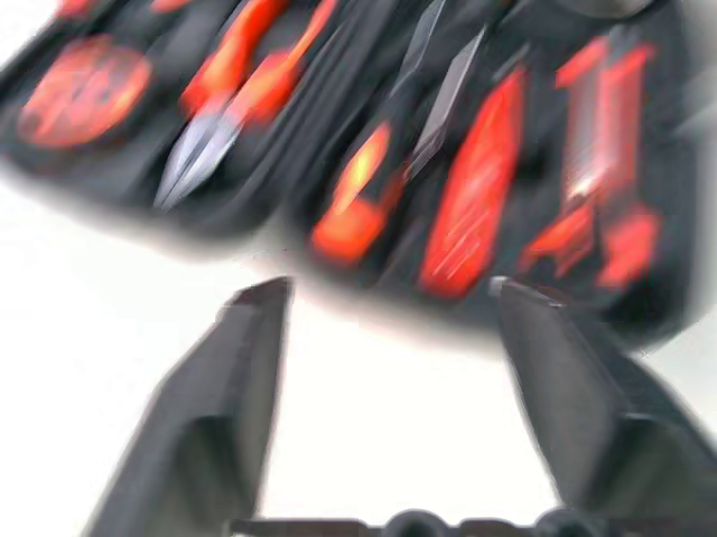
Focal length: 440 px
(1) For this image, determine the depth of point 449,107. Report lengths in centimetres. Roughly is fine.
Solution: 18
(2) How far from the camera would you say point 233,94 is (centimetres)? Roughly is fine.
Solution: 18
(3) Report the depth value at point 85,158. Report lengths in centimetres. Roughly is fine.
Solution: 17
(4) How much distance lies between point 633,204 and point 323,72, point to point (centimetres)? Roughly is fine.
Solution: 13
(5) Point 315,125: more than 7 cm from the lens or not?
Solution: Yes
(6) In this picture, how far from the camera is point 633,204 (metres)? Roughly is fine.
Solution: 0.15
